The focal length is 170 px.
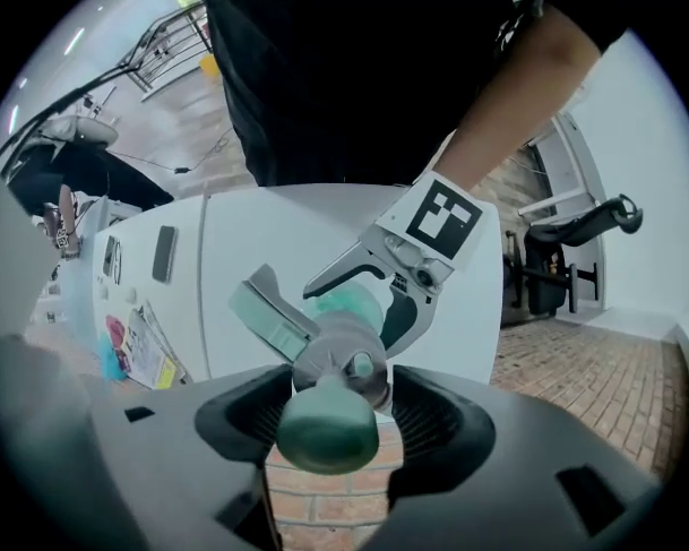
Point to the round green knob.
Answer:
[324,435]

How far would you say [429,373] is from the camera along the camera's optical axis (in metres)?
0.067

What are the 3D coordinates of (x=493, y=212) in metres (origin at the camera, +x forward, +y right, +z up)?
(0.388, 0.428, 0.187)

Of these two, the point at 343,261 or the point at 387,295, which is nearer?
the point at 343,261

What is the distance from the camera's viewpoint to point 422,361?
14.30 inches

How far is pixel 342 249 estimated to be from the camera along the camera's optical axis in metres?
0.365

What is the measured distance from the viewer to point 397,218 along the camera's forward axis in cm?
13.8

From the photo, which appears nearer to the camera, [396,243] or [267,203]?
[396,243]

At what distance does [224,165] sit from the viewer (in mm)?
1138

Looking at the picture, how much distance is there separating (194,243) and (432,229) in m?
0.502

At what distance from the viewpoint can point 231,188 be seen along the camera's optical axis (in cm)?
112.4

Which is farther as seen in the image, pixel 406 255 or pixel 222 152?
pixel 222 152

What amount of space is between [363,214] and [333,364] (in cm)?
33.9

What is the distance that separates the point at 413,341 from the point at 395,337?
0.021 m

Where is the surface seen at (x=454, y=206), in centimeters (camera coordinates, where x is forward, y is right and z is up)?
(12.4, 9.1, 5.8)

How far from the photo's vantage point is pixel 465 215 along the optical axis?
0.408 ft

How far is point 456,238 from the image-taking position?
0.133 m

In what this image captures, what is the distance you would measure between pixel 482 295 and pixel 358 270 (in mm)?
400
